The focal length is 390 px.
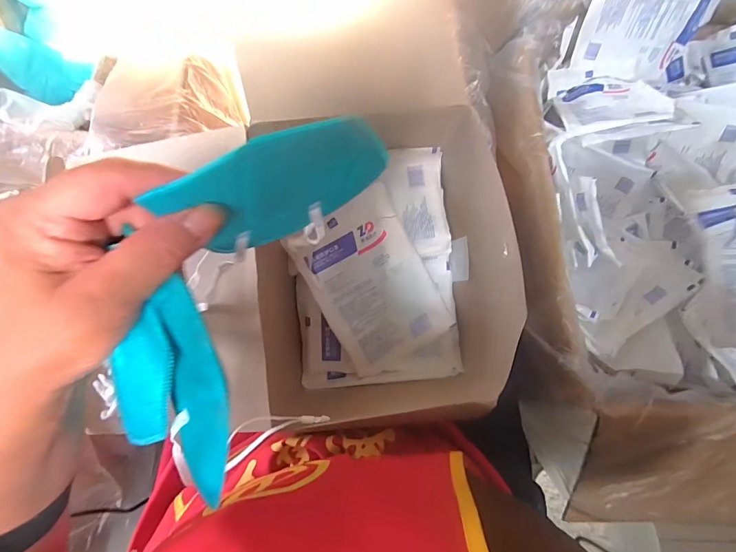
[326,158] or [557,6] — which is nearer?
[326,158]

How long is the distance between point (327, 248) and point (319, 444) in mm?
200

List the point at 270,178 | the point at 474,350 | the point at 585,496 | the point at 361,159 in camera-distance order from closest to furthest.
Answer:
the point at 270,178 < the point at 361,159 < the point at 474,350 < the point at 585,496

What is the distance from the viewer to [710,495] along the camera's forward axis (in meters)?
0.498

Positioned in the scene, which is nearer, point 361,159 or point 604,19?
point 361,159

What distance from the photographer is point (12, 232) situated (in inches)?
5.85

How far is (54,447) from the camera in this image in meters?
0.197

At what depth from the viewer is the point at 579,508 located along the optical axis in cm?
50.2

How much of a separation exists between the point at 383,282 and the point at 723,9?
75.5 centimetres

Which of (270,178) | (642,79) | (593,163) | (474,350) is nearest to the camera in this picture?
(270,178)

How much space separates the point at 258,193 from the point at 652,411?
48.3 cm

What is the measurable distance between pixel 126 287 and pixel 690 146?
75.0 cm

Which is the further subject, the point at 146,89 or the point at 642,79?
the point at 642,79

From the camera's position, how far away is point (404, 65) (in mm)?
303

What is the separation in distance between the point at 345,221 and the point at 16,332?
30.4cm

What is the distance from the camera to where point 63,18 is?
37.20 inches

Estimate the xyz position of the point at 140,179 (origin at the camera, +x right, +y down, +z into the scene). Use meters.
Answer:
(-0.098, -0.042, 0.166)

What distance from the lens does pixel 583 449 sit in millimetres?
468

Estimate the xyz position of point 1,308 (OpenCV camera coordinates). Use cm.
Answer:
(-14.9, 1.3, 15.6)

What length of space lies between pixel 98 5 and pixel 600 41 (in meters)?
1.174

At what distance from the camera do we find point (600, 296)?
0.548m

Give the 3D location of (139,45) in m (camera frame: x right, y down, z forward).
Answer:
(-0.644, -0.652, 1.091)

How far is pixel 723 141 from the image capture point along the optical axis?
55.4cm
